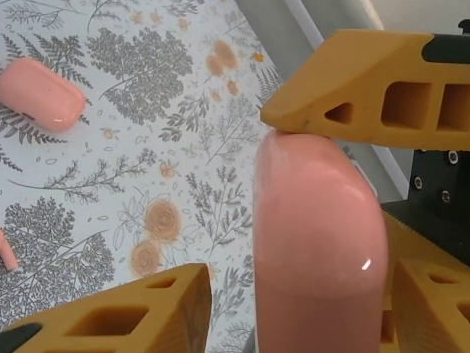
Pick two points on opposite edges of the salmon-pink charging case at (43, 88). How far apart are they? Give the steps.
Real span ≈ 4.0 cm
Edge pixels: (26, 116), (54, 72)
Span in pixels = sqrt((54 - 26)^2 + (116 - 72)^2) = 52 px
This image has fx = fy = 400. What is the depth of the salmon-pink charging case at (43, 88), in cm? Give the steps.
Distance from the camera = focal length * real span / span in pixels = 400 * 4.0 / 52 = 30.8 cm
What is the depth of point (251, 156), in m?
0.52
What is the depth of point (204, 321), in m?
0.09
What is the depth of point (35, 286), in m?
0.26
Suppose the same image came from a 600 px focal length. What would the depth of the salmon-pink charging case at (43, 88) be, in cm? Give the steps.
Distance from the camera = focal length * real span / span in pixels = 600 * 4.0 / 52 = 46.2 cm
